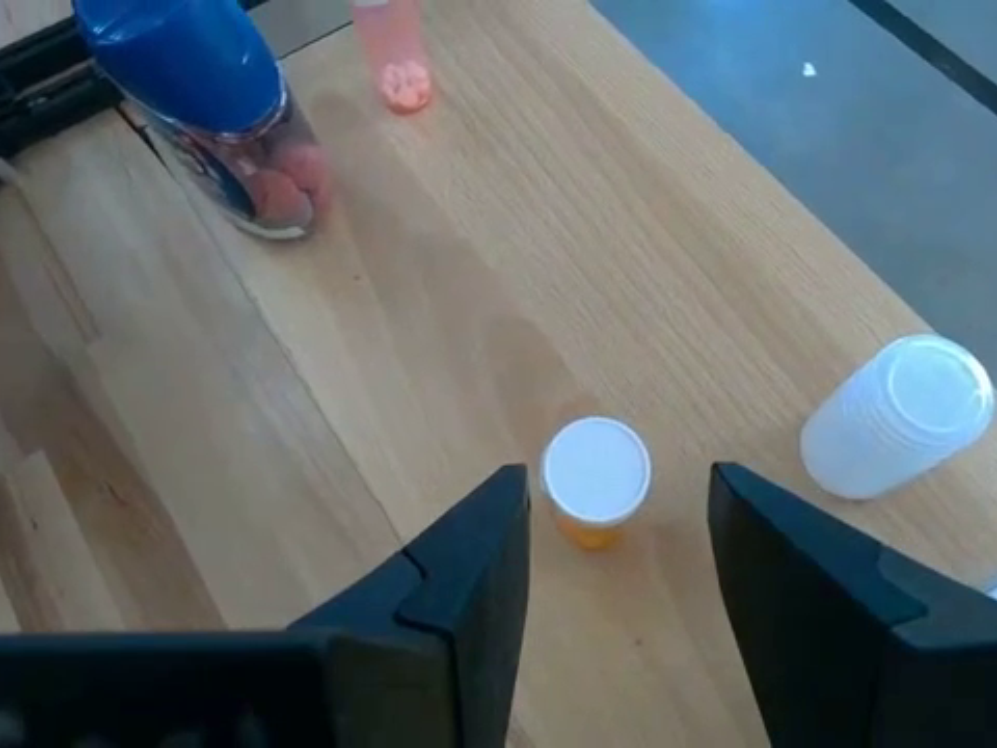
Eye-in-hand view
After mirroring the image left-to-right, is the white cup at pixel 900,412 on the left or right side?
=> left
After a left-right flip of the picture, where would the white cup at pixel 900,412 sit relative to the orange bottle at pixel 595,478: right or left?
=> left
